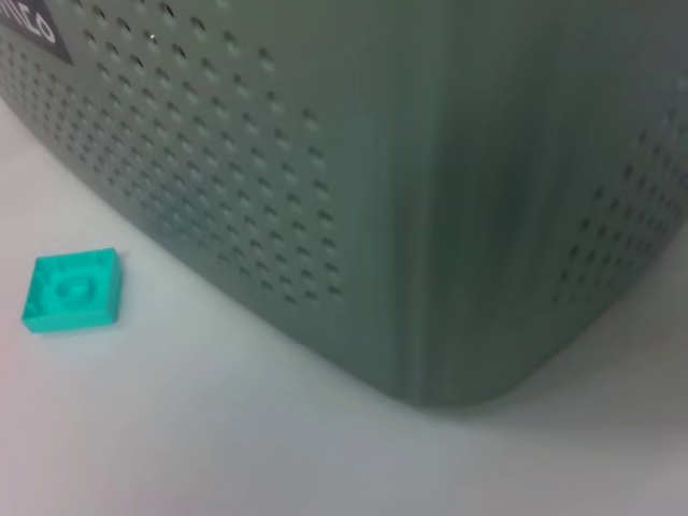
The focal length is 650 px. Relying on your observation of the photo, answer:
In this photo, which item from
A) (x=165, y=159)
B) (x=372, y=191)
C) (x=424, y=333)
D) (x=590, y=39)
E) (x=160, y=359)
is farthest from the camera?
(x=160, y=359)

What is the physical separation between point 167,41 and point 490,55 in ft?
0.267

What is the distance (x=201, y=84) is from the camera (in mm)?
151

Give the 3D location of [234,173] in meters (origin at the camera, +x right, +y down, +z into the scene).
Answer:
(-0.030, -0.023, 0.170)

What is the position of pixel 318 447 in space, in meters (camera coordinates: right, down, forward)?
(-0.010, 0.061, 0.213)

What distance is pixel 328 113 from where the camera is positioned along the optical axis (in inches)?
4.89

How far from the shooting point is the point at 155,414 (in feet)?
0.740

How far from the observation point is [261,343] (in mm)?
240

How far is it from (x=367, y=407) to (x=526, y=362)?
0.183 ft

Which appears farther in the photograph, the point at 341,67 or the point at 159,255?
the point at 159,255

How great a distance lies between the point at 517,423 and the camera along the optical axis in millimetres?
213

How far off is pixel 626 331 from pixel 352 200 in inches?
5.50

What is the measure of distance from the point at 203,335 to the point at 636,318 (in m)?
0.158

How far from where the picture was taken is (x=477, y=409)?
0.713ft

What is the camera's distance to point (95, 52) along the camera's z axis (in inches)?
7.04

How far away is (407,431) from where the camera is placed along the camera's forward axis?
8.42 inches

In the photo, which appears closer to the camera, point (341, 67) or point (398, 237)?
point (341, 67)
